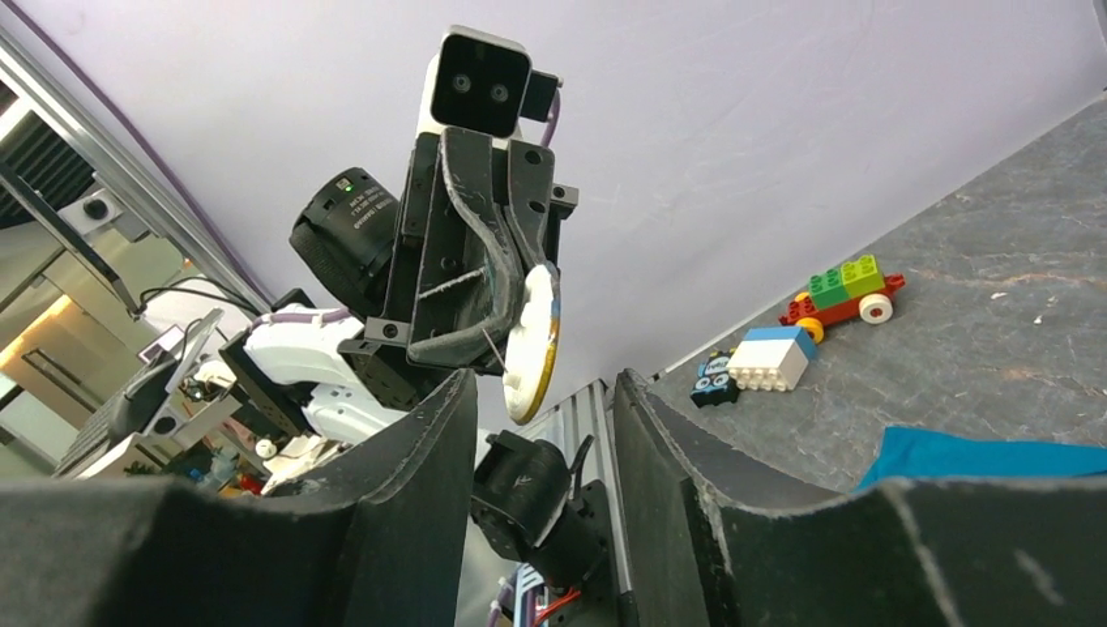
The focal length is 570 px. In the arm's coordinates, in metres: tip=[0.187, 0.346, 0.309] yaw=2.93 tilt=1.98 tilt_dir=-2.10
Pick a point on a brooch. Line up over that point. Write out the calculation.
Brooch: at (534, 342)
Spot straight below the gripper: (544, 378)
Error right in the picture ≈ 0.005 m
Error up in the picture ≈ -0.002 m
Picture right, in the arm's axes = (cos(yaw), sin(yaw)) = (cos(2.93), sin(2.93)) = (-0.978, 0.210)
Picture up, in the arm's axes = (-sin(yaw), cos(yaw)) = (-0.210, -0.978)
Move = error right × picture right + error up × picture up = 0.005 × (-0.978, 0.210) + (-0.002) × (-0.210, -0.978) = (-0.004, 0.003) m
New position = tip + move = (0.187, 0.346) + (-0.004, 0.003) = (0.183, 0.349) m
Length of the move = √((-0.004)² + 0.003²) = 0.005 m
Already lined up (within 0.02 m)? 0.005 < 0.02, so yes
